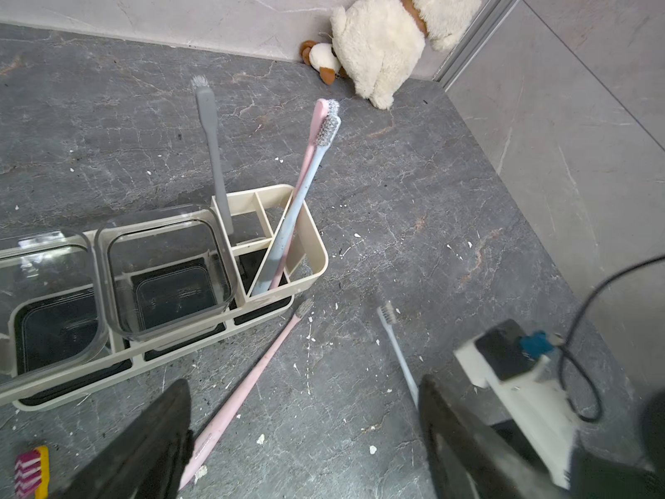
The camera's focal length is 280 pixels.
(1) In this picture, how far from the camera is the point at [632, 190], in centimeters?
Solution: 50.3
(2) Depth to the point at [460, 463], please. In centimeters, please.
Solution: 8.1
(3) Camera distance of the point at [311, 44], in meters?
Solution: 0.508
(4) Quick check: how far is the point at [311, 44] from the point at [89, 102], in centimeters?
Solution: 37.8
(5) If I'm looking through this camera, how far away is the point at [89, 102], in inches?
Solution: 12.1
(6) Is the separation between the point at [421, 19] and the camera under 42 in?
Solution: yes
